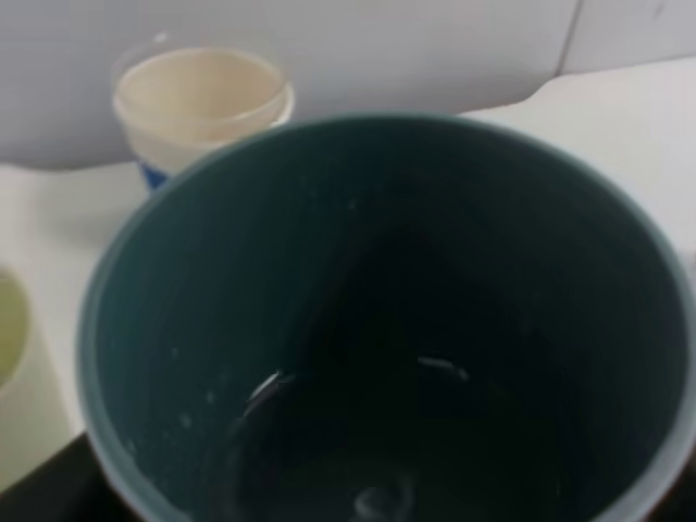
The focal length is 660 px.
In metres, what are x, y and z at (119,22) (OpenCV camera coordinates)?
(-0.131, -0.135, 0.371)

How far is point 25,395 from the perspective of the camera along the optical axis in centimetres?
15.7

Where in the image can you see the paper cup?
(201,104)

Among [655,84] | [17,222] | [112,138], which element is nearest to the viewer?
[17,222]

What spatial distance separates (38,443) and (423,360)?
10.7cm

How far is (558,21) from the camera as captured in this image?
0.486 meters

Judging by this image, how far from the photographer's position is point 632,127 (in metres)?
0.477

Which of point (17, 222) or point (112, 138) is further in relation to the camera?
point (112, 138)

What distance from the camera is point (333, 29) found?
0.421 meters

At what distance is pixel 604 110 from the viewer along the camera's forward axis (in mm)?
491

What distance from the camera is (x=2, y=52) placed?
14.33 inches

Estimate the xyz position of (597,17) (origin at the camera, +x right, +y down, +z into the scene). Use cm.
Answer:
(18.3, -18.6, 50.0)

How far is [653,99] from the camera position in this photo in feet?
1.680

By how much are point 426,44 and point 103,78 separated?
0.211 m

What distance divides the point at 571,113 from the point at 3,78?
372 millimetres

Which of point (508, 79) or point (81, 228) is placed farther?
point (508, 79)

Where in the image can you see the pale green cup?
(5, 327)

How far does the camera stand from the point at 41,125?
0.394 meters

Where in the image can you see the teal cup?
(382, 327)

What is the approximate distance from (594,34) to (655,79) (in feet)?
0.235
